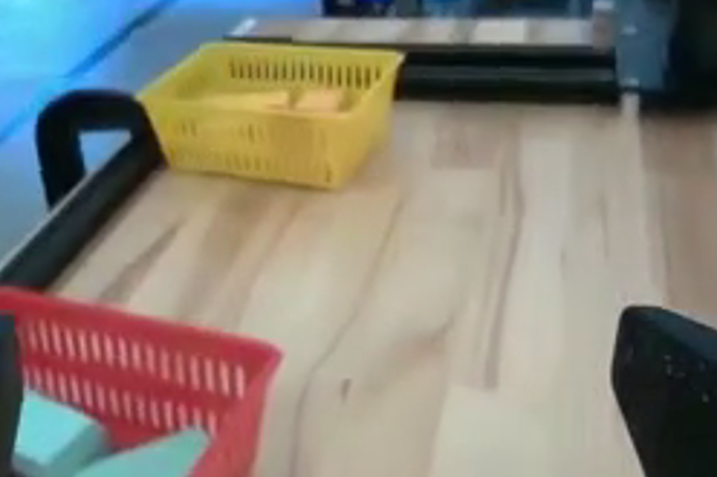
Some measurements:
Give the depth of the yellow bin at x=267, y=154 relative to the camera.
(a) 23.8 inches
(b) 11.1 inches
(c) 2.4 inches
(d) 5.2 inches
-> a
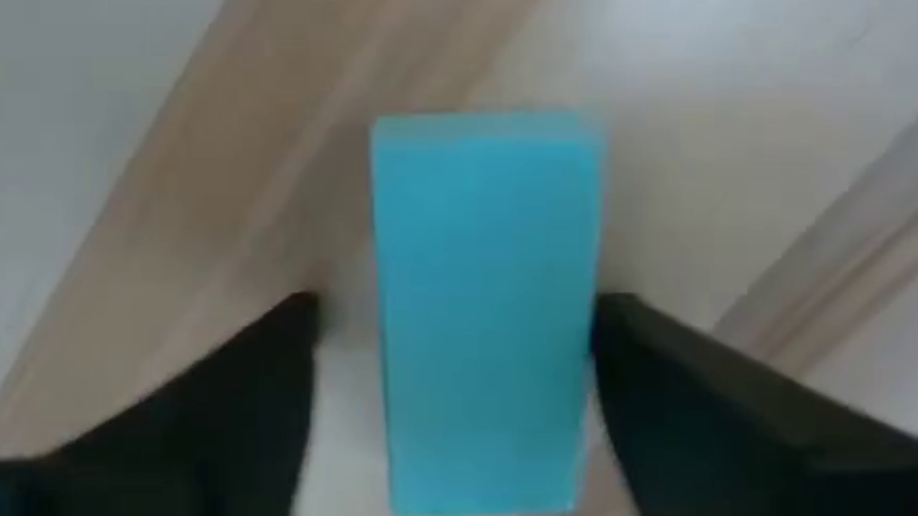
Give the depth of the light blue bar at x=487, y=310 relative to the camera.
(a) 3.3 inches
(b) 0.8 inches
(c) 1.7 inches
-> a
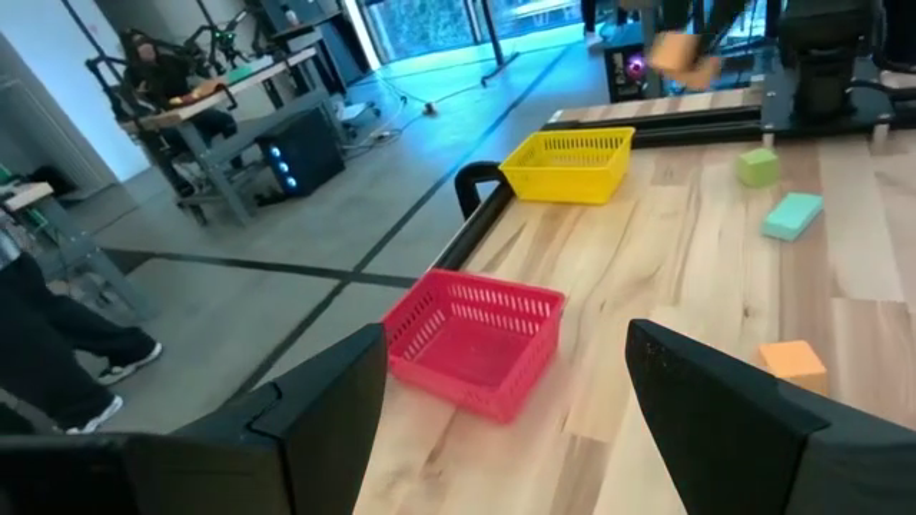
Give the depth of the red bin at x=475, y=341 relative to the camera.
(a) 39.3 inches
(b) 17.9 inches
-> b
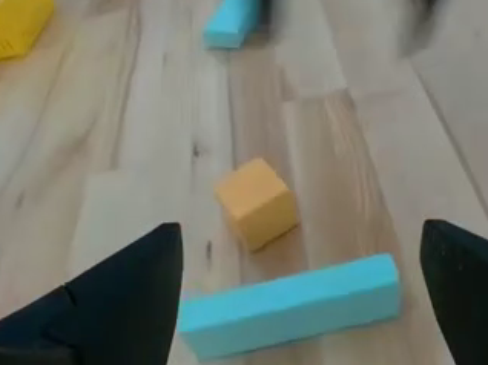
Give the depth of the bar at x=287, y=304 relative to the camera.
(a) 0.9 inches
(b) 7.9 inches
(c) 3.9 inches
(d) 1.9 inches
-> b
